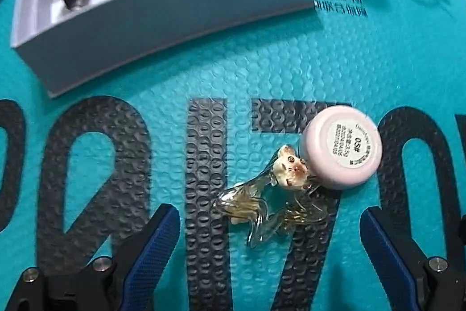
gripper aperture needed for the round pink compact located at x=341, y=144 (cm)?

4.7 cm.

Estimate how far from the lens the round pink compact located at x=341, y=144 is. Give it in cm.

15.1 cm.

